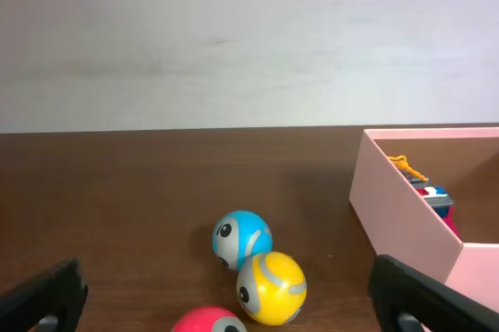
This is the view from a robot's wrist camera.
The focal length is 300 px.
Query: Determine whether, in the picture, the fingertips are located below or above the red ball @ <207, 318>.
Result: Above.
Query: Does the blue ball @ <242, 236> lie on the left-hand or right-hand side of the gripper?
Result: Right.
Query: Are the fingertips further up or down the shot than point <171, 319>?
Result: Up.
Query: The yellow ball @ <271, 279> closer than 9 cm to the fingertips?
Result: No.
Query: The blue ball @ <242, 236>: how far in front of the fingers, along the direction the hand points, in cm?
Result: 14.9 cm.
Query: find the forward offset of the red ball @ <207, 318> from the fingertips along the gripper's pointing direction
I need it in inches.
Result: 2.6 in.
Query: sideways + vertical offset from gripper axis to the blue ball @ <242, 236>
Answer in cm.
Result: Right: 1.2 cm, then down: 10.7 cm.
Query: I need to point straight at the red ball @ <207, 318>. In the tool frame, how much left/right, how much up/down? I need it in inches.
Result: Left: 0.6 in, then down: 4.3 in.
